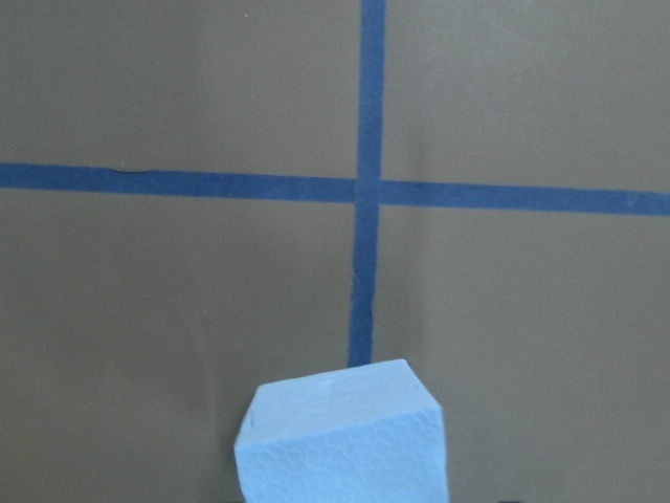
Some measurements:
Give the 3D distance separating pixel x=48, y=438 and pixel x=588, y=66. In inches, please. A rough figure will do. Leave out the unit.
10
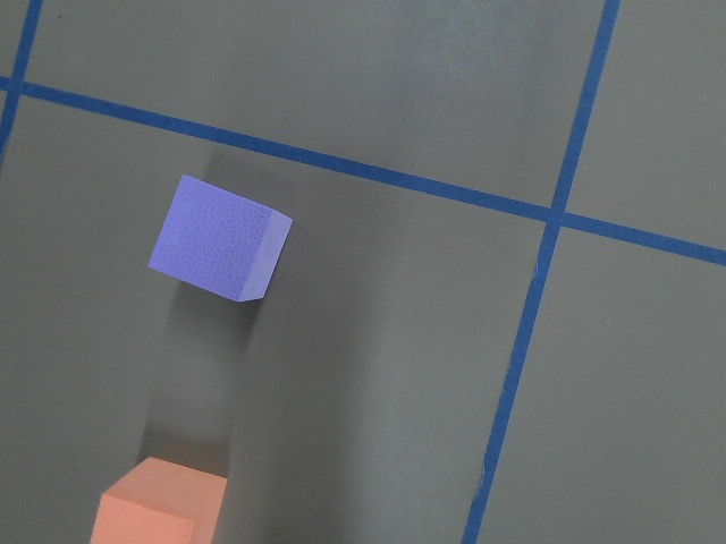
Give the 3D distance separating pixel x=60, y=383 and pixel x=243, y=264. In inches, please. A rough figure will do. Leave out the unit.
7
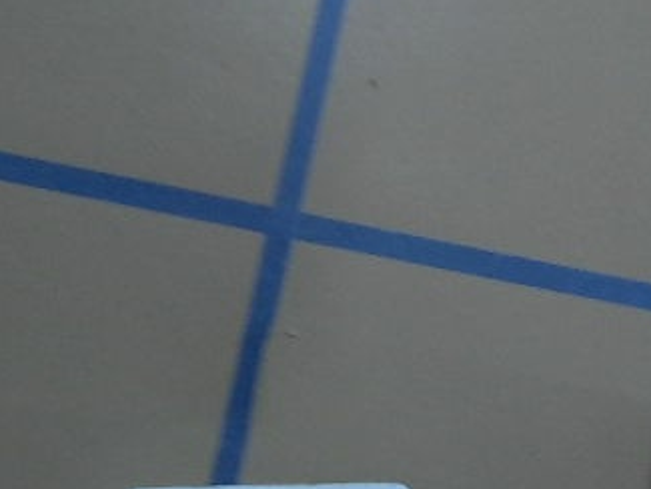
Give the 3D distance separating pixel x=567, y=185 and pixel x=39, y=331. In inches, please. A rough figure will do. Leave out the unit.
8
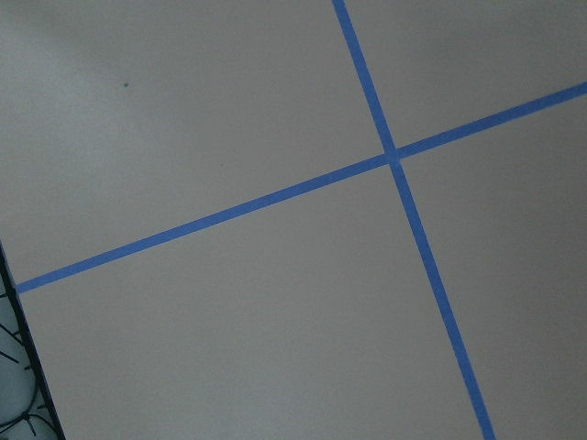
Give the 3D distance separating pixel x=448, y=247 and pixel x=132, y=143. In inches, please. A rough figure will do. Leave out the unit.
12
